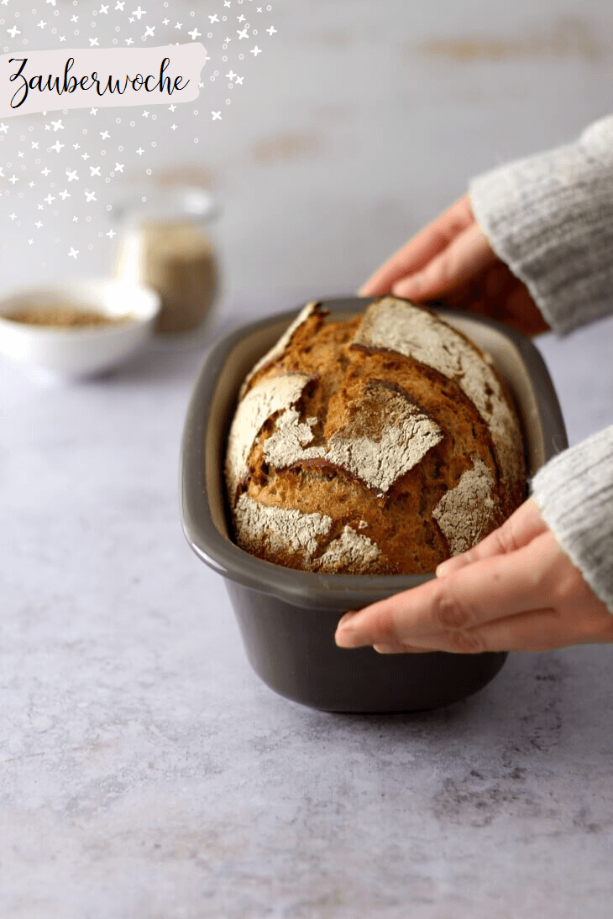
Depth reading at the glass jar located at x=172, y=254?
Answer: 109.4cm.
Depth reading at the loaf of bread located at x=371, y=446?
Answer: 70.7cm.
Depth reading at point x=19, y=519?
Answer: 90.1cm.
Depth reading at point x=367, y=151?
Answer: 120.2cm.
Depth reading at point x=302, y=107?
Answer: 117.3cm.
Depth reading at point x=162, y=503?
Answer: 91.9cm.
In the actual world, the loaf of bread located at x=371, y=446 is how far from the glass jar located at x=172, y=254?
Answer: 43.4cm.
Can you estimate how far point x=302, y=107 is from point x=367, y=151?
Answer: 6.7cm.
